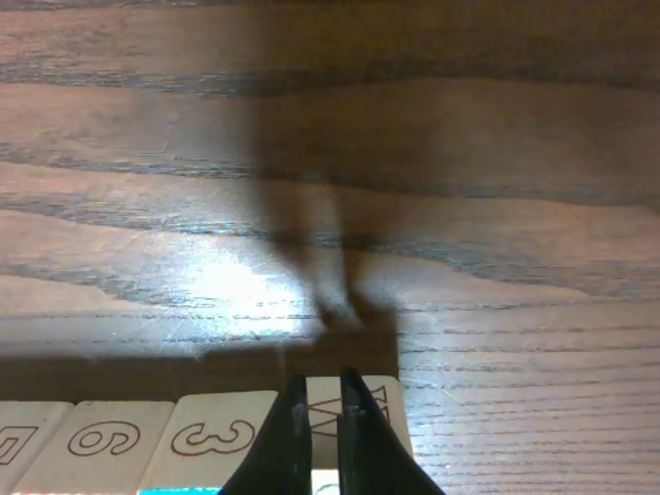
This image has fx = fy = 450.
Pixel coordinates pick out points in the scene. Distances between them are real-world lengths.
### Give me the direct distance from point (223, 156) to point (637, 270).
approx. 9.9 centimetres

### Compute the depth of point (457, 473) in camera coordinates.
approx. 13.1 centimetres

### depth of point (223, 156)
approx. 9.8 centimetres

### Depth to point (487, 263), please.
approx. 10.6 centimetres

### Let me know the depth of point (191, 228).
approx. 10.4 centimetres

